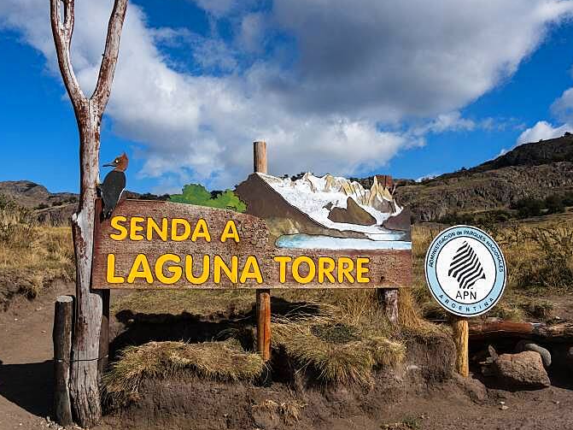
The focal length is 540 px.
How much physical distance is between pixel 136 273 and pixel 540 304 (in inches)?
252

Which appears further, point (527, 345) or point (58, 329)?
point (527, 345)

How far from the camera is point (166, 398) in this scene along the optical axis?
19.0 feet

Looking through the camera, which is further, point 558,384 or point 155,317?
point 155,317

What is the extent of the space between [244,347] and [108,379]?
1.55 m

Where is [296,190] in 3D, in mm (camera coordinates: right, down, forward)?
(137, -323, 7072)

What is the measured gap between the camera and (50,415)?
614 centimetres

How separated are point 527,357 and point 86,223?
543cm

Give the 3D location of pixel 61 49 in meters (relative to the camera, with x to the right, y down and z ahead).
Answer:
(-2.53, -1.87, 6.20)

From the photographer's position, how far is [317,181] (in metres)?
7.33

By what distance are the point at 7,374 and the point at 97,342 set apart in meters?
2.49

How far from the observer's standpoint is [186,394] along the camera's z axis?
5.78m

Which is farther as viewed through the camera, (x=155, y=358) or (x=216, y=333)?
(x=216, y=333)

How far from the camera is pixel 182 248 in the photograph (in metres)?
6.33

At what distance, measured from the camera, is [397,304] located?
23.5 feet

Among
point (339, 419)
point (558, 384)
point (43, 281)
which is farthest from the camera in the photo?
point (43, 281)

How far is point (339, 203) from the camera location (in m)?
7.17

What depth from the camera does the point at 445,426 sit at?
5433mm

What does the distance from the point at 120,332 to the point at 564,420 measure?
5.87 m

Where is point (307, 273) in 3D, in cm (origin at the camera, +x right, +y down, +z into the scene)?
(27, 72, 675)

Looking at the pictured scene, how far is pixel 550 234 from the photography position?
12.7 m

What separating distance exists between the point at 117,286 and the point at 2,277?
5.77 m

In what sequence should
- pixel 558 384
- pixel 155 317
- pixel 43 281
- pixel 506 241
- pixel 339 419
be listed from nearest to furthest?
1. pixel 339 419
2. pixel 558 384
3. pixel 155 317
4. pixel 43 281
5. pixel 506 241
